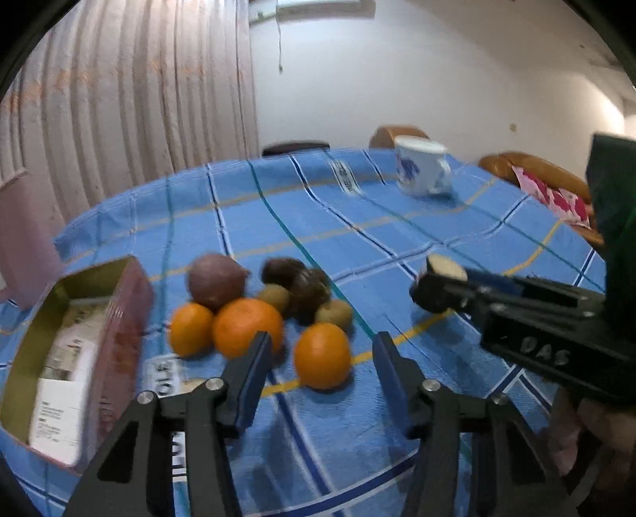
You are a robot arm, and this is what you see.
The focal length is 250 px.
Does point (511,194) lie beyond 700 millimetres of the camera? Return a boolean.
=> false
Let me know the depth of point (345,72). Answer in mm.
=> approximately 1810 millimetres
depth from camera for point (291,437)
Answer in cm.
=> approximately 11.1 centimetres
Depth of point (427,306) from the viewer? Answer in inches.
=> approximately 5.8 inches
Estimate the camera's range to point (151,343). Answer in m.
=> approximately 0.160 metres
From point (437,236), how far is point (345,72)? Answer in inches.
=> approximately 98.2 inches
